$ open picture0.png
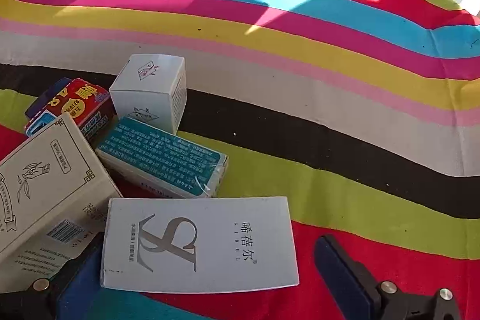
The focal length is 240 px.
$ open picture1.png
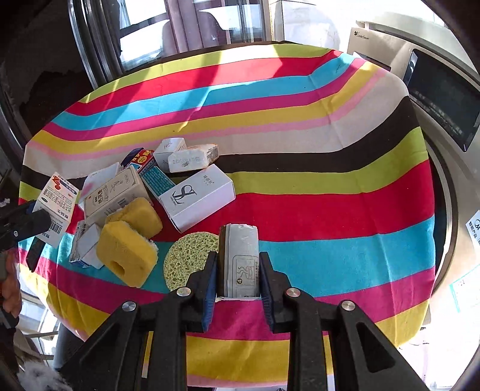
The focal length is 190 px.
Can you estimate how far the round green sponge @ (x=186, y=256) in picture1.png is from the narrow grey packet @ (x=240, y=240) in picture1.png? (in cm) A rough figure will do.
9 centimetres
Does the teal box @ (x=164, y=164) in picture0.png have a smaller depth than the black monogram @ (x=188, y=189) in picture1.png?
Yes
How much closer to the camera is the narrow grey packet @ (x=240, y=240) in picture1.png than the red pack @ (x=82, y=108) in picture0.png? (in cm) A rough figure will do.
3 centimetres
